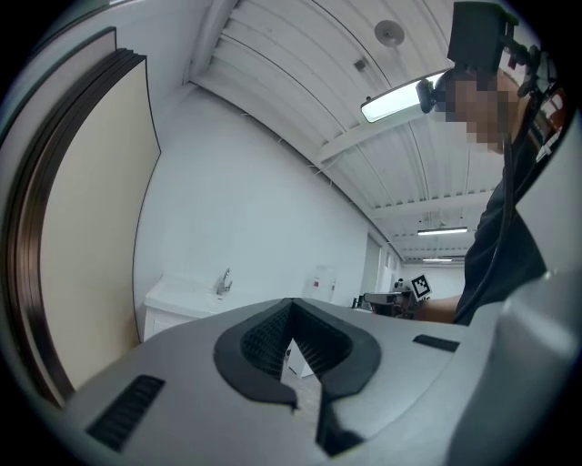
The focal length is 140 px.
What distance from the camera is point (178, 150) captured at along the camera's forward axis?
0.983 metres

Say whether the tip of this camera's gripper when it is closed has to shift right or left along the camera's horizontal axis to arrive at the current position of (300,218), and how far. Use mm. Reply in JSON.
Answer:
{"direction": "right", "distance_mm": 124}

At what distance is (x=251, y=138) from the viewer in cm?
147.4

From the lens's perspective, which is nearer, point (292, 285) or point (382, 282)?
point (292, 285)

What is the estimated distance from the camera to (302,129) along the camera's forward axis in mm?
1634

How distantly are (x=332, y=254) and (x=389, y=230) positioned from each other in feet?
9.039

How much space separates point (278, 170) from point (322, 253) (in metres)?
1.342

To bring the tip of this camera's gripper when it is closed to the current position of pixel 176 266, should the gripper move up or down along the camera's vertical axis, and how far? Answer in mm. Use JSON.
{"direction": "down", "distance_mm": 236}

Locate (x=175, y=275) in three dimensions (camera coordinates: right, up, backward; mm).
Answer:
(-979, -368, -947)

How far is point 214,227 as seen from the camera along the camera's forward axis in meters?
1.189

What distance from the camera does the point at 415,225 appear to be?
2925mm

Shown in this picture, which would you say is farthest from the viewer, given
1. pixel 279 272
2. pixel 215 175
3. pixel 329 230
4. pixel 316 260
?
pixel 329 230

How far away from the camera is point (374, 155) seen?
65.31 inches

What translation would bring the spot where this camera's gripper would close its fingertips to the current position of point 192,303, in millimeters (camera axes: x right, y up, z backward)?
(-623, -393, -587)

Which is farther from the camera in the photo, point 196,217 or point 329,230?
point 329,230

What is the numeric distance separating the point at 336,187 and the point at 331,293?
1853mm

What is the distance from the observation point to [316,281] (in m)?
1.543

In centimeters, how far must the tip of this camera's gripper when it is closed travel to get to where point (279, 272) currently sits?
153.4

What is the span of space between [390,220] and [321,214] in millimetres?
2363

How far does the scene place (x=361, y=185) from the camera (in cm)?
234.6

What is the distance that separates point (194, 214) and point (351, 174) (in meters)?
2.365

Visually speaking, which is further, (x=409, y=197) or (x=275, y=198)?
(x=409, y=197)

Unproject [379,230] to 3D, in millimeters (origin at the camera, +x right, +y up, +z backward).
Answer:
(2572, 45, -3588)

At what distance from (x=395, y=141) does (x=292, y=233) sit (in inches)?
71.63

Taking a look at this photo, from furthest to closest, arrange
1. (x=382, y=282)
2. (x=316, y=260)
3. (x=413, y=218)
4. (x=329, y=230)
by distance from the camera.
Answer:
(x=382, y=282)
(x=413, y=218)
(x=329, y=230)
(x=316, y=260)

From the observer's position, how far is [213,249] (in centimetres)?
117.0

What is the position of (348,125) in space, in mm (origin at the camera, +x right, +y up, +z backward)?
(718, 1329, -1380)
